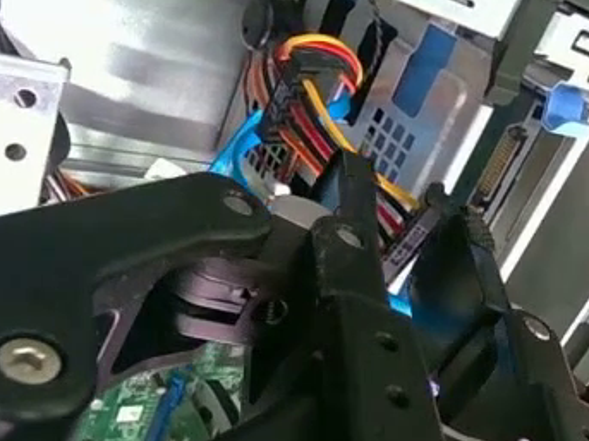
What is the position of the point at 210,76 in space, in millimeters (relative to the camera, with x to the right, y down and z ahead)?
(-37, -65, 316)

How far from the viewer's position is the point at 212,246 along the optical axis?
0.101 metres

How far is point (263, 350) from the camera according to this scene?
0.364ft

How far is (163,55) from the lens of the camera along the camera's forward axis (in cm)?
30.2

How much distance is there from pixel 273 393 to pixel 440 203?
0.072m

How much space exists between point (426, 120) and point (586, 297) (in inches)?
3.70

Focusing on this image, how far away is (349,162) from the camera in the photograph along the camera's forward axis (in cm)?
14.8

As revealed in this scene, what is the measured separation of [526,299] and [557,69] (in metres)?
0.124

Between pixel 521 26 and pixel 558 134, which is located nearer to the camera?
pixel 521 26

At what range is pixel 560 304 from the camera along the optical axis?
257 millimetres

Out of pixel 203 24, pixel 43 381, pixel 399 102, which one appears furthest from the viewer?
pixel 203 24

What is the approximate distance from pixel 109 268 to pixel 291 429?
1.16 inches

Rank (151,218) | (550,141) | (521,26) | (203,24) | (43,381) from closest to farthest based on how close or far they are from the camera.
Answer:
(43,381) < (151,218) < (521,26) < (550,141) < (203,24)

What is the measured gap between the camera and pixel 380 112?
0.761 ft

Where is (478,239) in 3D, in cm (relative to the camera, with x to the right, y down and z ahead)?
(4.0, 0.4, 14.4)

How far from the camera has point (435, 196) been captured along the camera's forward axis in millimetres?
156

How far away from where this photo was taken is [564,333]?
0.813 feet

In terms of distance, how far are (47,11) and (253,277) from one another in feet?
0.675

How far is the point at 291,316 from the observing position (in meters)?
0.110

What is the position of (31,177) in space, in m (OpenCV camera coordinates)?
(-0.048, -0.008, 0.130)

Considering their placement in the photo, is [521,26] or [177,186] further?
[521,26]

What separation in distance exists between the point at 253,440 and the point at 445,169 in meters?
0.142

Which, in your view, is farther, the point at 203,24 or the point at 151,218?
the point at 203,24
